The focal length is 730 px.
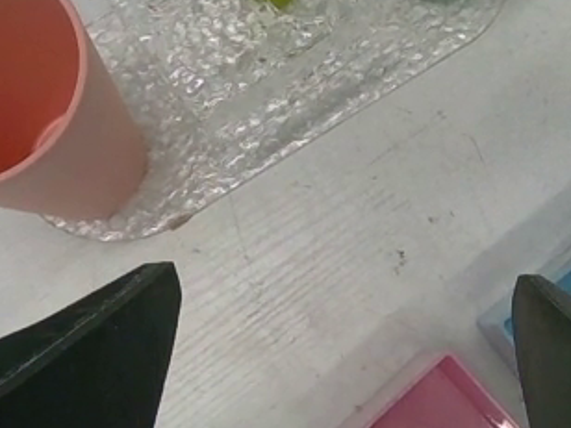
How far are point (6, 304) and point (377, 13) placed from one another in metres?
0.24

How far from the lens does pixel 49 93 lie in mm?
367

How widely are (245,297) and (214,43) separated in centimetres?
13.5

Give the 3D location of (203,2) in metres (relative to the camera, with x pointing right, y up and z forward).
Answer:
(-0.044, 0.114, 0.397)

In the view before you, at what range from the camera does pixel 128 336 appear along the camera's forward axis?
125 mm

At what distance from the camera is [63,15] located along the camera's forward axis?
27.3 centimetres

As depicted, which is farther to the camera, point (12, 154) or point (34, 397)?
point (12, 154)

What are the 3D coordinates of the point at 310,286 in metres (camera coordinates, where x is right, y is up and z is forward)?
(0.013, -0.036, 0.370)

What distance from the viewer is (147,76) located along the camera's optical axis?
1.289 ft

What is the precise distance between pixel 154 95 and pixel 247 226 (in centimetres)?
8.5

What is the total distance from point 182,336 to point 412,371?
11.5 centimetres

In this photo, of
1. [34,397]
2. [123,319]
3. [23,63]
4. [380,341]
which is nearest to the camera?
[34,397]

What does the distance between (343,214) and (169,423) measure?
5.27 inches

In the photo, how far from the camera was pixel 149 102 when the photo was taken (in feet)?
1.28

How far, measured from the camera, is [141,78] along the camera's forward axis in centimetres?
39.3

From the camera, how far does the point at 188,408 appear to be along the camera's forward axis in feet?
1.20

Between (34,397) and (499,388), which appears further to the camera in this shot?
(499,388)

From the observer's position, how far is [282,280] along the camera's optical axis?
37.2cm

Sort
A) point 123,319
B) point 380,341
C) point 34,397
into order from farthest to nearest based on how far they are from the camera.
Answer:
1. point 380,341
2. point 123,319
3. point 34,397

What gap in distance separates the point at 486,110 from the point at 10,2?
0.23 meters

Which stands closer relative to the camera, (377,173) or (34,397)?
(34,397)

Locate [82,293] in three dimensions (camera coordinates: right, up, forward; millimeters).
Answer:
(-100, -40, 377)

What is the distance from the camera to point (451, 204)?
37.2cm
